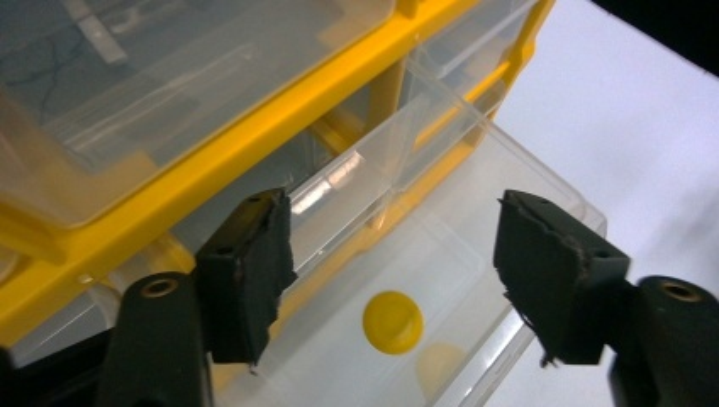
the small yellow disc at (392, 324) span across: 27 millimeters.
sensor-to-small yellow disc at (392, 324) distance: 168 millimeters.
